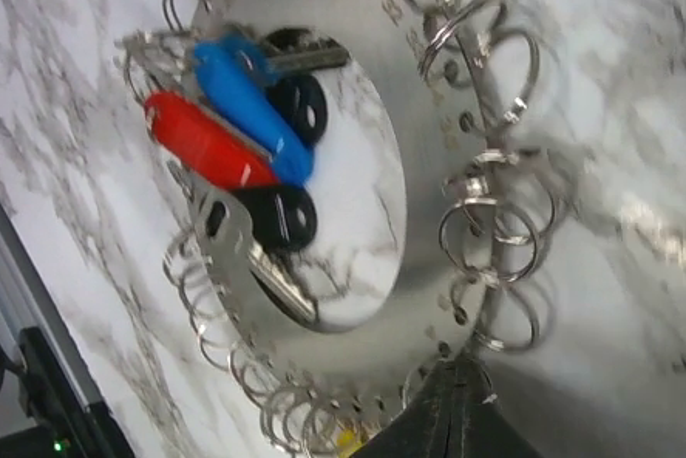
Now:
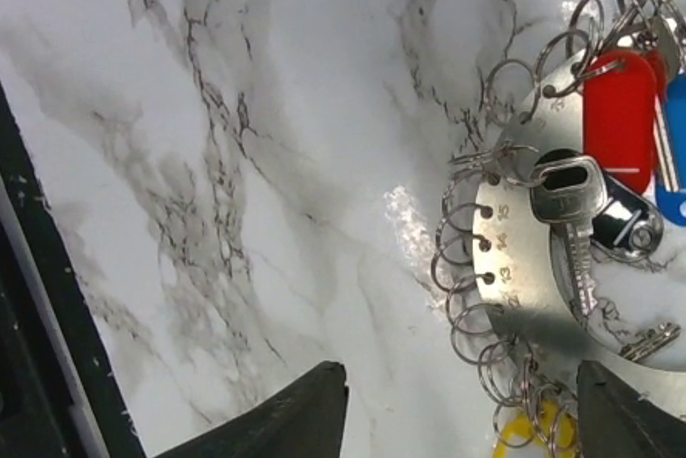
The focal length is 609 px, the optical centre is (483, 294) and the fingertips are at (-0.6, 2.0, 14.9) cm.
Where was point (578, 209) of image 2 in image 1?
[240, 236]
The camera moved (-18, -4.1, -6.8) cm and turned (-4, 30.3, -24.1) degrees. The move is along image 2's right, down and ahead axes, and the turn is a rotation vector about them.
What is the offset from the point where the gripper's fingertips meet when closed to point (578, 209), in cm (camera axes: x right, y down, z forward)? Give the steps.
In image 1: (240, 236)
Lens distortion: small
Without the rotation = (240, 236) rotated by (4, -30.3, 24.1) degrees = (-200, -78)
Shift in x = -200 − 578 = -778 px
Pixels from centre = -200 − 483 = -683 px
Depth = (focal length × move right − pixels from centre × move ahead) / shift = (609 × (-18) − (-683) × (-6.8)) / (-778) = (-10962 − 4644.4) / (-778) = -15606.4 / (-778) = 20.1 cm
Right of the camera = (x − centre x) × depth / focal length = (578 − 483) × 20.1 / 609 = 3.1 cm
Down from the camera = (y − centre y) × depth / focal length = (209 − 294) × 20.1 / 609 = -2.8 cm
From the fingertips = (right, down, depth) − fingertips = (3.1, -2.8, 20.1) − (-0.6, 2.0, 14.9) = (3.7, -4.8, 5.2) cm
Between the fingers? no
